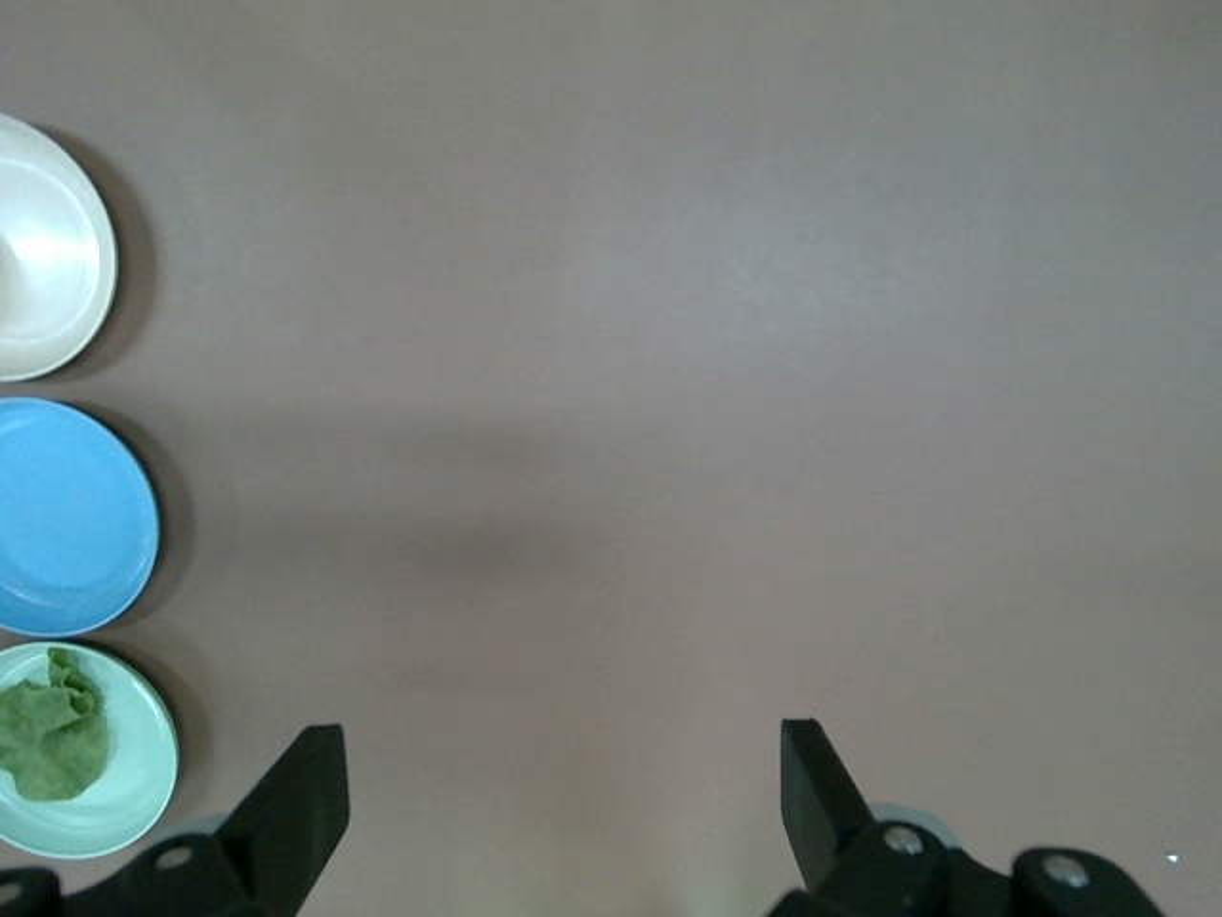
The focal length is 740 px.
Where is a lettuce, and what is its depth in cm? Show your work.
Position in the image: (48, 738)
Edge pixels: (55, 650), (55, 801)
Apparent size = 801 - 650 = 151 px
Actual size ≈ 13.4 cm
Distance from the camera = focal length · actual size / apparent size = 740 · 13.4 / 151 = 65.7 cm
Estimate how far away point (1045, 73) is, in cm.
54.4
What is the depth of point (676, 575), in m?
0.617
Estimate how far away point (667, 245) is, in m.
0.573
